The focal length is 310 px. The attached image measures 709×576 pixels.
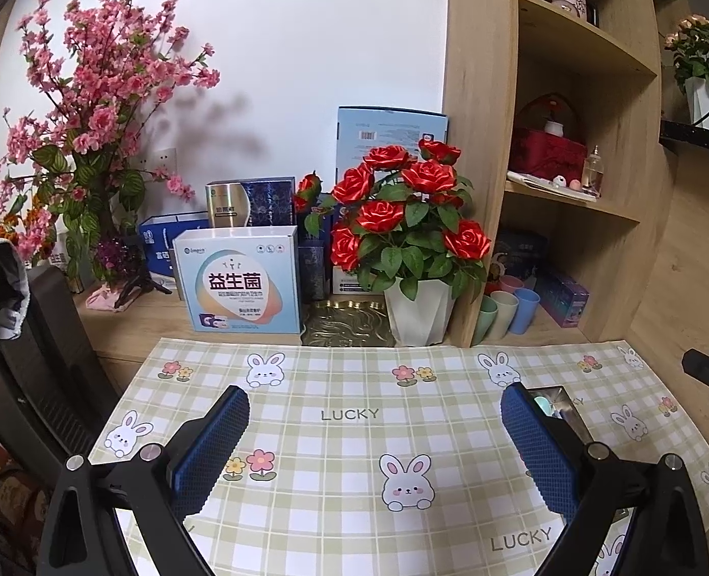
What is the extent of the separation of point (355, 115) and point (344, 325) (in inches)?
20.18

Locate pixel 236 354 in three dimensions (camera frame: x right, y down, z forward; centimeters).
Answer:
(-24.0, 13.3, 59.6)

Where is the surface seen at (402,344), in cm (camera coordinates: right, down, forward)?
(10.6, 12.5, 68.0)

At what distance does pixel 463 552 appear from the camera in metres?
0.262

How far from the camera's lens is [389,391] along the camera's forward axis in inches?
20.73

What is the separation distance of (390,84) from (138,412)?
36.86 inches

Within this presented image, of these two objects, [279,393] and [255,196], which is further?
[255,196]

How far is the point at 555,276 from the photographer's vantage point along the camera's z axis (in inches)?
30.90

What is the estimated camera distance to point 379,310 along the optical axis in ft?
2.653

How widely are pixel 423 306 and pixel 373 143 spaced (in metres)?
0.418

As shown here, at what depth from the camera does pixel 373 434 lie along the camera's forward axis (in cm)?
44.3

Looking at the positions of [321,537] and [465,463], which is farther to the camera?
[465,463]

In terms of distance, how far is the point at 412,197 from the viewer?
17.62 inches

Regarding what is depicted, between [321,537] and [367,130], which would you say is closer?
[321,537]

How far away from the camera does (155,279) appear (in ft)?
2.810

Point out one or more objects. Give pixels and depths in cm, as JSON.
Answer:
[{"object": "pale blue box", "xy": [240, 286], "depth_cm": 65.1}]

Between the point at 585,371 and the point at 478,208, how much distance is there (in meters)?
0.443

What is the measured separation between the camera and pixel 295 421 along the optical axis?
0.460 m
